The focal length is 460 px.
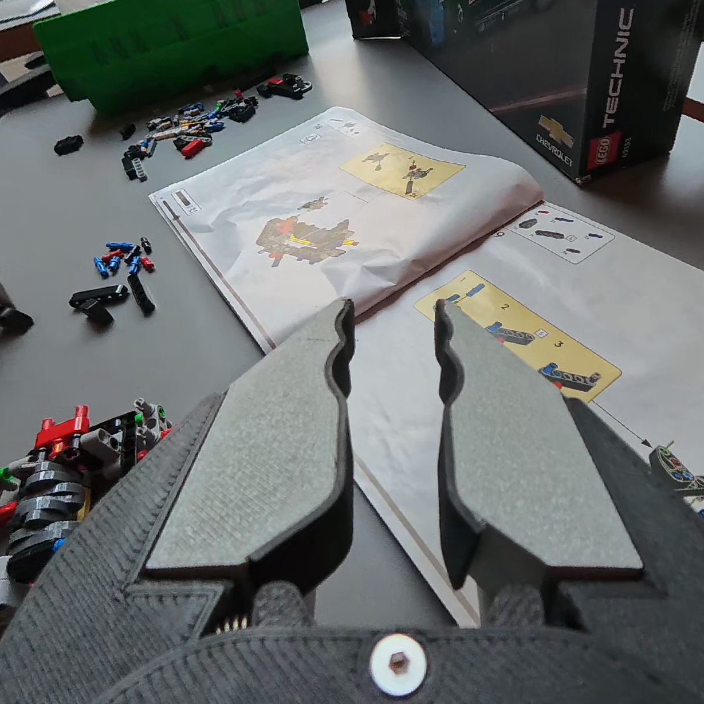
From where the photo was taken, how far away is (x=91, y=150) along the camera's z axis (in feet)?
1.742

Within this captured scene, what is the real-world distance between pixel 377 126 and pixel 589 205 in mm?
212

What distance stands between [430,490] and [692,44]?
0.895ft

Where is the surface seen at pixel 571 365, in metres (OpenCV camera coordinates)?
(0.098, 0.006, 0.196)

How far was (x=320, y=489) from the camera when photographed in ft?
0.247

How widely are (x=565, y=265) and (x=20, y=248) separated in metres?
0.430

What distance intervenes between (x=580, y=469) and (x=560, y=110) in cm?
27.8

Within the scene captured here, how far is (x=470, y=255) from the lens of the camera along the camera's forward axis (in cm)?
25.9

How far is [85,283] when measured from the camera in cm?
35.4

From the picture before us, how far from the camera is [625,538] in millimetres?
64

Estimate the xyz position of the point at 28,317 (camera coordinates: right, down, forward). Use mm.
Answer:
(-215, -23, 335)

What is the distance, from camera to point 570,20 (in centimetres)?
23.7

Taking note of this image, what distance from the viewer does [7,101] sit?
3.317 ft

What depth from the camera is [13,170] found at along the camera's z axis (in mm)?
546

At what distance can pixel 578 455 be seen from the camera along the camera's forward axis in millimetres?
78

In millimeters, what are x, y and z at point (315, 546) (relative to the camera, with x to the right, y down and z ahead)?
(-5, 29, 71)
